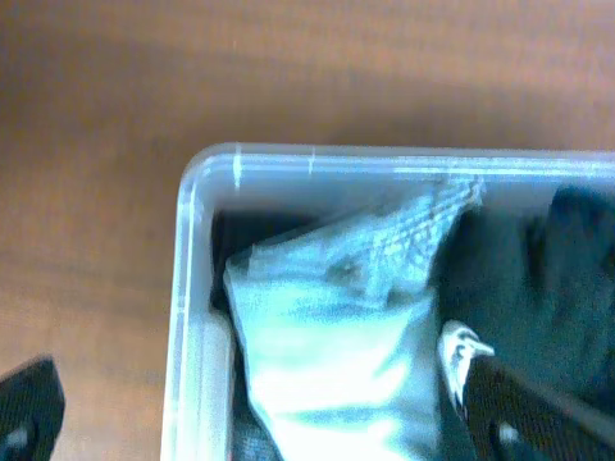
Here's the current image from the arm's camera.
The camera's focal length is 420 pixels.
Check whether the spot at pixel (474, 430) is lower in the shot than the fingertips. Yes.
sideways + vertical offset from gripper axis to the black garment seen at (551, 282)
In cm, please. 14 cm to the right, then 4 cm down.
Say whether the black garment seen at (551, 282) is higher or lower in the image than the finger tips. Higher.
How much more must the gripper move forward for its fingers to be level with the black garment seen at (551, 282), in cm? About 11 cm.
